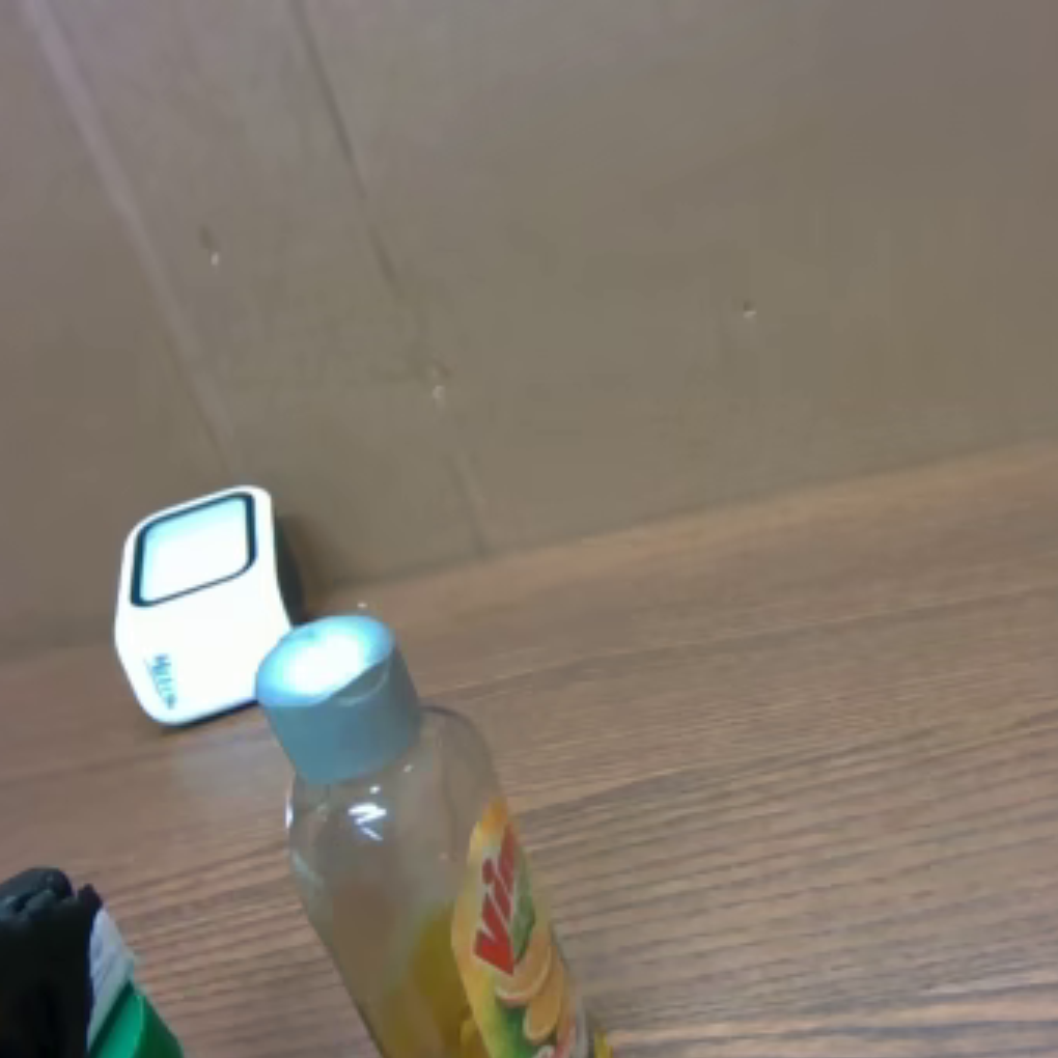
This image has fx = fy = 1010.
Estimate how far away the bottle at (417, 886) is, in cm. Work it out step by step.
True size ≈ 4.8 cm
Edges: (316, 927), (518, 846)
Size in pixels = sqrt((518 - 316)^2 + (927 - 846)^2) = 218 px
Depth = focal length * true size / size in pixels = 1010 * 4.8 / 218 = 22.2 cm
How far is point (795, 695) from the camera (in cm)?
43.6
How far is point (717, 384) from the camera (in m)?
0.60
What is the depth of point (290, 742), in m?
0.22
